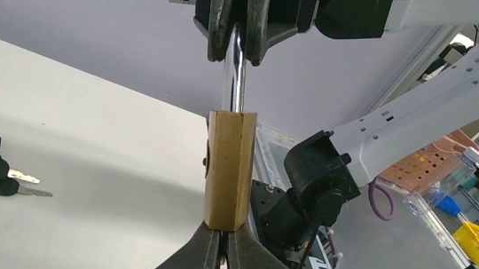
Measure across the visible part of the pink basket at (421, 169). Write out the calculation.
True size ≈ 20.5 cm
Edges: (395, 184), (472, 140)
Size in the image = sqrt((472 - 395)^2 + (184 - 140)^2) = 89 px
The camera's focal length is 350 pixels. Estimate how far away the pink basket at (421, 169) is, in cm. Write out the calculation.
Distance from the camera = focal length * true size / size in the image = 350 * 20.5 / 89 = 80.6 cm
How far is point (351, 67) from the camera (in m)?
0.69
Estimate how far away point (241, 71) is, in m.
0.11
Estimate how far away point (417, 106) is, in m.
0.37
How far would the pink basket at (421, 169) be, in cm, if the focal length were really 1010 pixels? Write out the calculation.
Distance from the camera = focal length * true size / size in the image = 1010 * 20.5 / 89 = 232.6 cm
